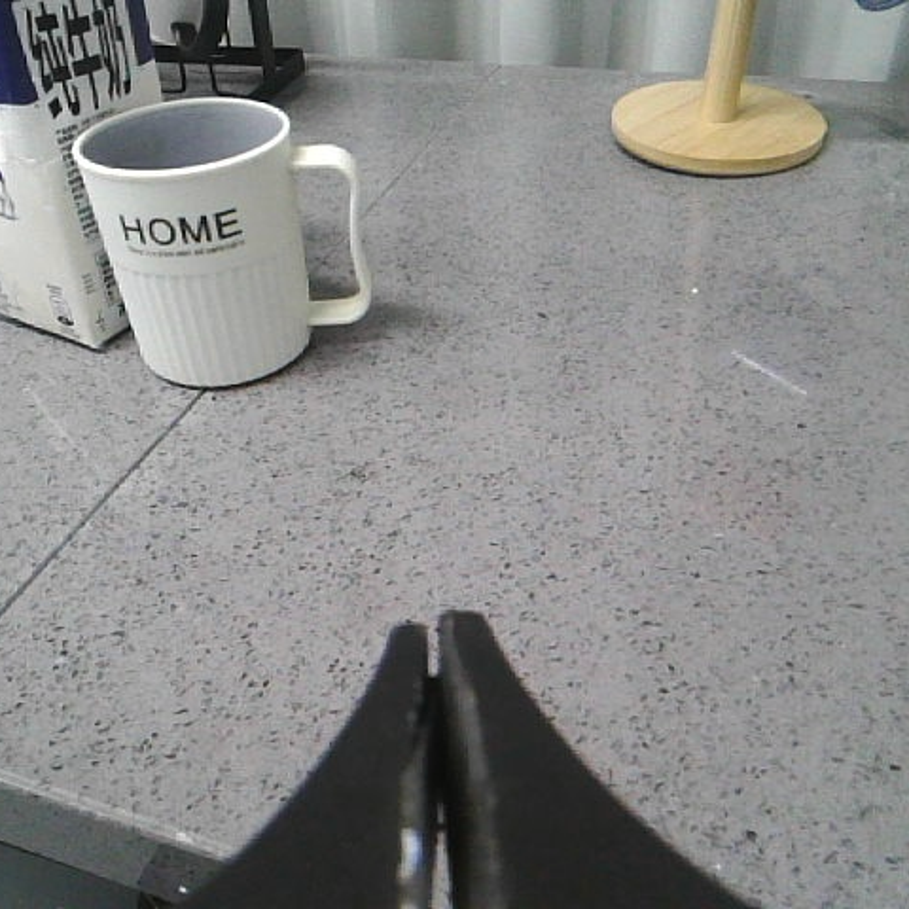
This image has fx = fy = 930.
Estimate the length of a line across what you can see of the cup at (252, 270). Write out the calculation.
Actual size ≈ 11.4 cm
Edge pixels: (194, 99), (284, 364)
Apparent size = √((284 - 194)² + (364 - 99)²) = 280 px
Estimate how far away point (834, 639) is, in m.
0.277
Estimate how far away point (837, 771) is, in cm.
24.4
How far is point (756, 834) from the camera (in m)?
0.232
